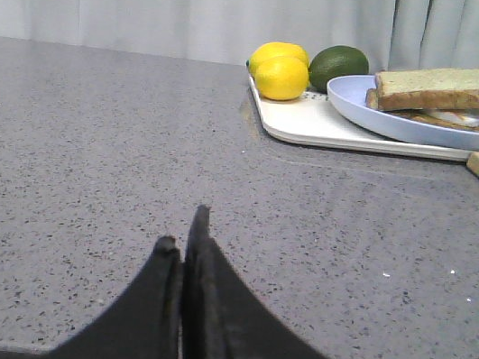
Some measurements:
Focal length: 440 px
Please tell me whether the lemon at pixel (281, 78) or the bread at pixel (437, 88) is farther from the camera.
The lemon.
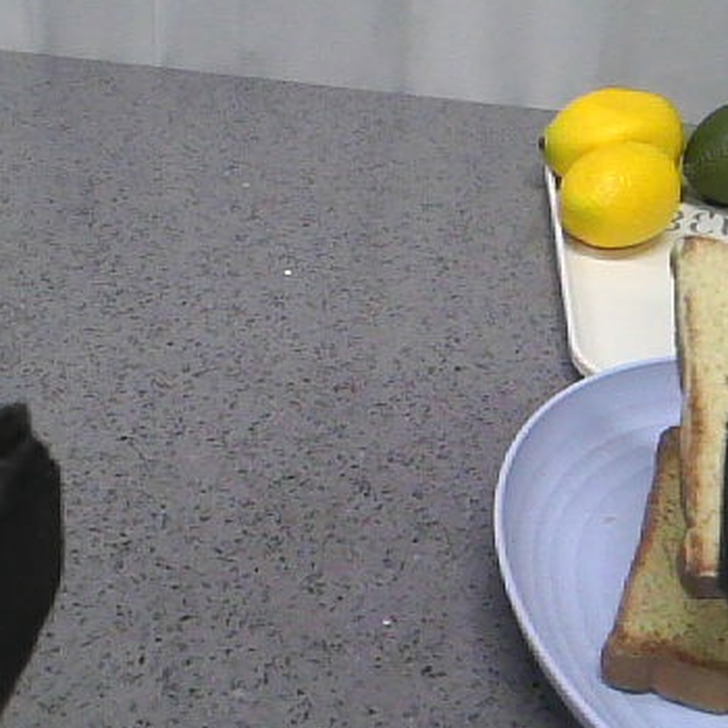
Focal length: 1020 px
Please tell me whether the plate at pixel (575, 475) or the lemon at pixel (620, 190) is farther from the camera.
The lemon.
